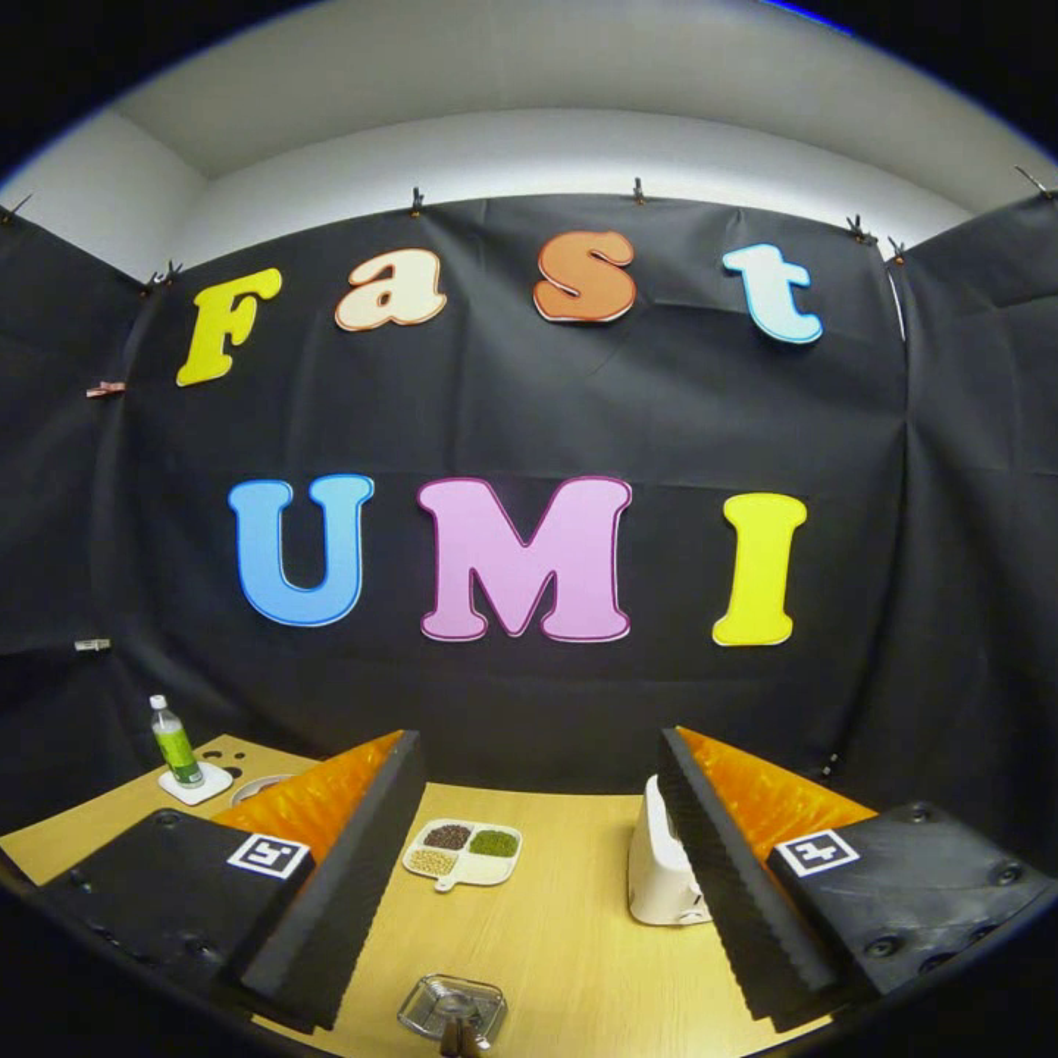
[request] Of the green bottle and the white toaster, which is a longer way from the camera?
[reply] green bottle
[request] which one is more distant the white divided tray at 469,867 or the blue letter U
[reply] blue letter U
